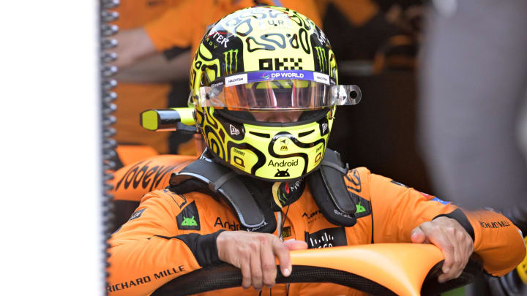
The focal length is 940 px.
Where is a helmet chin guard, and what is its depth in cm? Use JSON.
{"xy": [266, 144], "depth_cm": 154.0}
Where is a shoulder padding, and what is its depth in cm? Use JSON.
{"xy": [219, 189], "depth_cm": 154.4}
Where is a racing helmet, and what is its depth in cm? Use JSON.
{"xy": [266, 92], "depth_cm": 155.0}
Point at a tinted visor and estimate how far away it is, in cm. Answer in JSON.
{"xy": [277, 96], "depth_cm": 154.9}
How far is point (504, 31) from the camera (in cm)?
87.8
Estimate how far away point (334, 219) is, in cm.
155.7
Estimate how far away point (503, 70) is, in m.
0.883
